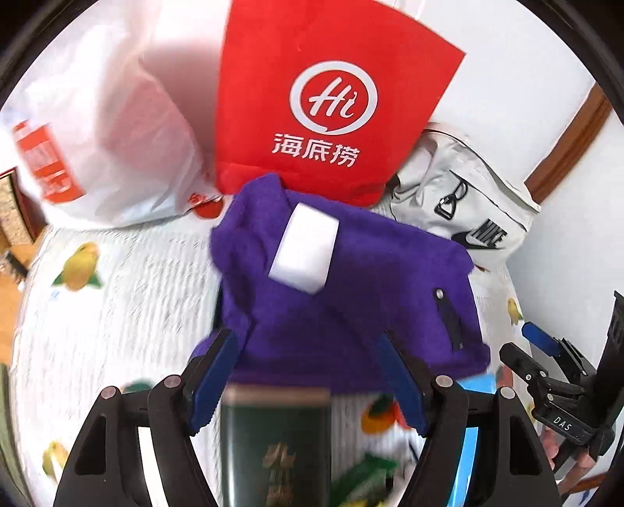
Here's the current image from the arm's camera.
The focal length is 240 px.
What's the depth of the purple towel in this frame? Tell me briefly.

The purple towel is at a depth of 30.3 centimeters.

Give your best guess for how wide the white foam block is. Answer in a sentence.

The real-world width of the white foam block is close to 5.1 centimeters.

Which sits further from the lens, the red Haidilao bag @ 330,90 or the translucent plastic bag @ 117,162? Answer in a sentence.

Between the translucent plastic bag @ 117,162 and the red Haidilao bag @ 330,90, the more distant from the lens is the red Haidilao bag.

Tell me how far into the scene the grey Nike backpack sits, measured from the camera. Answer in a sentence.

The camera sees the grey Nike backpack at a depth of 28.6 centimeters.

